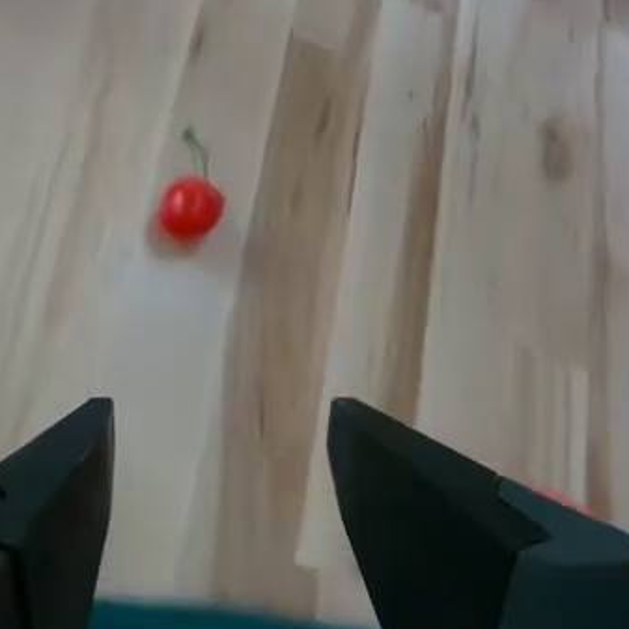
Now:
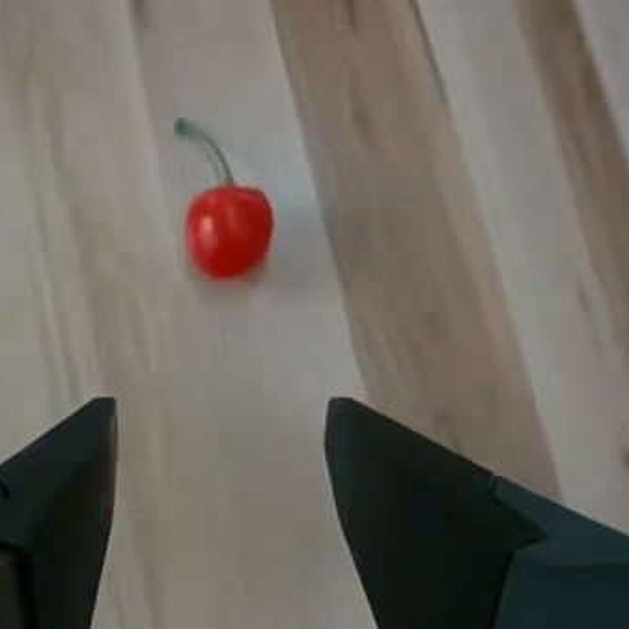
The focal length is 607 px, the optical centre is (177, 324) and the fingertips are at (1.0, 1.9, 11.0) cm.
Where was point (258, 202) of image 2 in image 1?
[218, 202]
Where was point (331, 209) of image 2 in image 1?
[253, 237]
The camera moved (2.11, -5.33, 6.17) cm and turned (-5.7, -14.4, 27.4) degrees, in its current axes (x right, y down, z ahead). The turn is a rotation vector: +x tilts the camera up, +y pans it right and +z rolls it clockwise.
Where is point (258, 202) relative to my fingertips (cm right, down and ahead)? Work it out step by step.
In image 1: (218, 202)
Lens distortion: small
With the camera's turn undone = (218, 202) rotated by (5.7, 14.4, -27.4) degrees = (293, 91)
Disparity in y = 91 − 202 = -111 px
Pixels from centre = 91 − 324 = -233 px
Depth = (focal length × move down − pixels from centre × move ahead) ÷ disparity = (607 × (-5.33) − (-233) × 6.17) ÷ (-111) = (-3235.31 − (-1437.61)) ÷ (-111) = -1797.7 ÷ (-111) = 16.2 cm
Right of the camera = (x − centre x) × depth ÷ focal length = (258 − 177) × 16.2 ÷ 607 = 2.2 cm
Down from the camera = (y − centre y) × depth ÷ focal length = (202 − 324) × 16.2 ÷ 607 = -3.3 cm
From the fingertips = (right, down, depth) − fingertips = (2.2, -3.3, 16.2) − (1.0, 1.9, 11.0) = (1.2, -5.2, 5.2) cm
Between the fingers? no
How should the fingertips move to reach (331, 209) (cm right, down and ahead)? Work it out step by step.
In image 1: (253, 237)
Lens distortion: small
With the camera's turn undone = (253, 237) rotated by (5.7, 14.4, -27.4) degrees = (345, 104)
Disparity in y = 104 − 209 = -105 px
Pixels from centre = 104 − 324 = -220 px
Depth = (focal length × move down − pixels from centre × move ahead) ÷ disparity = (607 × (-5.33) − (-220) × 6.17) ÷ (-105) = (-3235.31 − (-1357.4)) ÷ (-105) = -1877.91 ÷ (-105) = 17.9 cm
Right of the camera = (x − centre x) × depth ÷ focal length = (331 − 177) × 17.9 ÷ 607 = 4.5 cm
Down from the camera = (y − centre y) × depth ÷ focal length = (209 − 324) × 17.9 ÷ 607 = -3.4 cm
From the fingertips = (right, down, depth) − fingertips = (4.5, -3.4, 17.9) − (1.0, 1.9, 11.0) = (3.5, -5.3, 6.9) cm
Between the fingers? no
